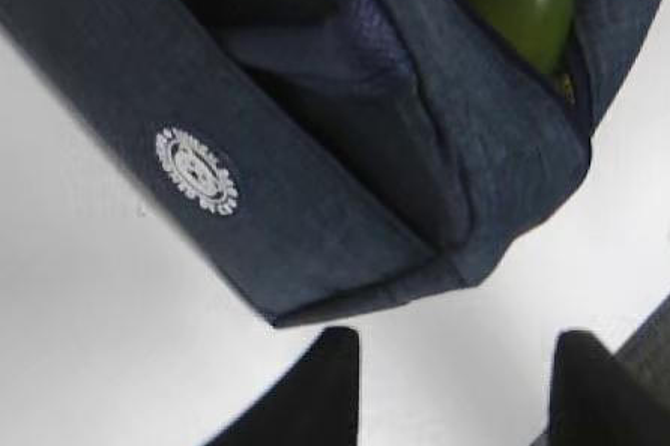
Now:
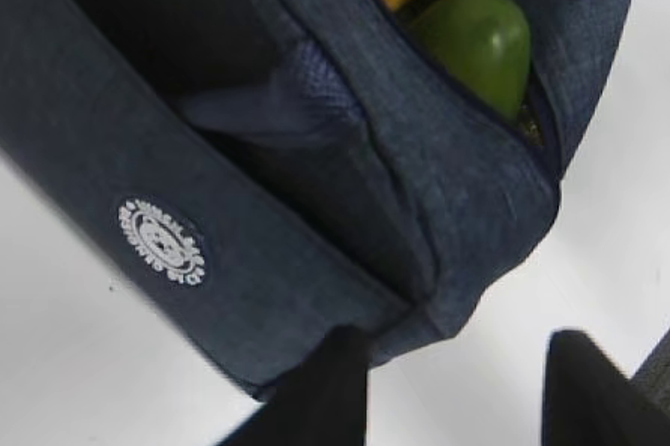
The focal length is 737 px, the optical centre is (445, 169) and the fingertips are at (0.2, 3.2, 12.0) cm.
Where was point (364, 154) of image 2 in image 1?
[411, 107]
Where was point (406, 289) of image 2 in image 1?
[433, 235]
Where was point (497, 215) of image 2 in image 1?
[533, 174]
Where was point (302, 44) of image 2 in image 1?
out of view
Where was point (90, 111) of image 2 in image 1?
[133, 37]
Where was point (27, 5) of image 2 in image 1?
out of view
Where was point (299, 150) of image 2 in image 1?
[344, 97]
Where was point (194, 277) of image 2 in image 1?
[226, 207]
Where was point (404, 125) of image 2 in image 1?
[451, 81]
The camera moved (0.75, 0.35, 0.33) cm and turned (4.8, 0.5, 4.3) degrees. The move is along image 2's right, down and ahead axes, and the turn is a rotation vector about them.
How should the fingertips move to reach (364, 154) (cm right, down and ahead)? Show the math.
In image 1: (411, 107)
Lens distortion: small
With the camera's turn undone = (411, 107) rotated by (-4.8, -0.5, -4.3) degrees = (402, 172)
Disparity in x = 402 - 364 = 38 px
Pixels from centre = 402 - 445 = -43 px
Depth = (focal length * move right - pixels from centre * move ahead) / disparity = (737 * 0.75 - (-43) * 0.33) / 38 = (552.75 - (-14.19)) / 38 = 566.94 / 38 = 14.9 cm
Right of the camera = (x - centre x) * depth / focal length = (364 - 445) * 14.9 / 737 = -1.6 cm
Down from the camera = (y - centre y) * depth / focal length = (154 - 169) * 14.9 / 737 = -0.3 cm
From the fingertips = (right, down, depth) - fingertips = (-1.6, -0.3, 14.9) - (0.2, 3.2, 12.0) = (-1.8, -3.5, 2.9) cm
Would closing now pinch that exact spot? no
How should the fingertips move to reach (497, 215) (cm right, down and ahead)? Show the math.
In image 1: (533, 174)
Lens distortion: small
With the camera's turn undone = (533, 174) rotated by (-4.8, -0.5, -4.3) degrees = (529, 229)
Disparity in x = 529 - 497 = 32 px
Pixels from centre = 529 - 445 = 84 px
Depth = (focal length * move right - pixels from centre * move ahead) / disparity = (737 * 0.75 - 84 * 0.33) / 32 = (552.75 - 27.72) / 32 = 525.03 / 32 = 16.4 cm
Right of the camera = (x - centre x) * depth / focal length = (497 - 445) * 16.4 / 737 = 1.2 cm
Down from the camera = (y - centre y) * depth / focal length = (215 - 169) * 16.4 / 737 = 1.0 cm
From the fingertips = (right, down, depth) - fingertips = (1.2, 1.0, 16.4) - (0.2, 3.2, 12.0) = (1.0, -2.2, 4.4) cm
Would closing now pinch that exact spot? no
